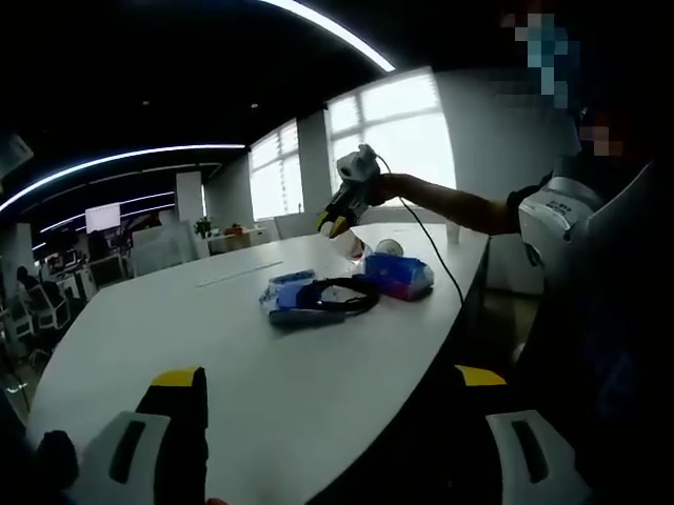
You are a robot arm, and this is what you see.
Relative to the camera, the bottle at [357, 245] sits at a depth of 49 cm.
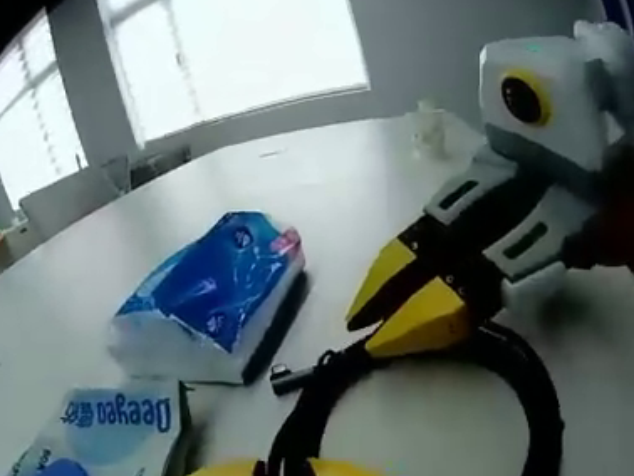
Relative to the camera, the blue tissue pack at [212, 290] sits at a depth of 21 cm.
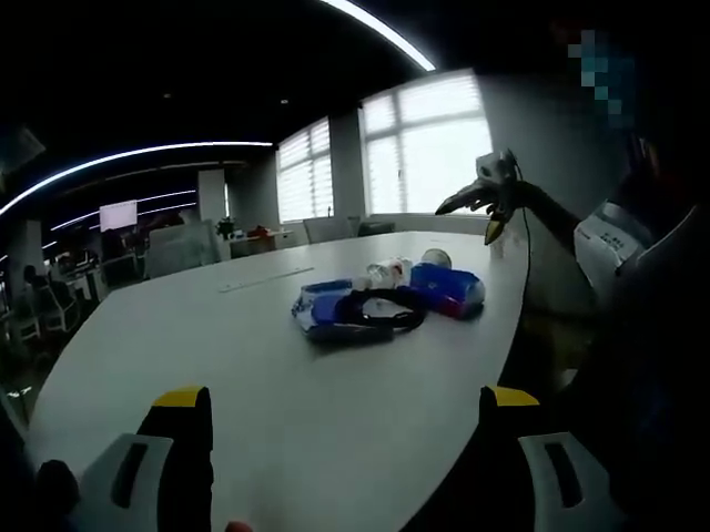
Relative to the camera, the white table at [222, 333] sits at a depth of 31 cm.
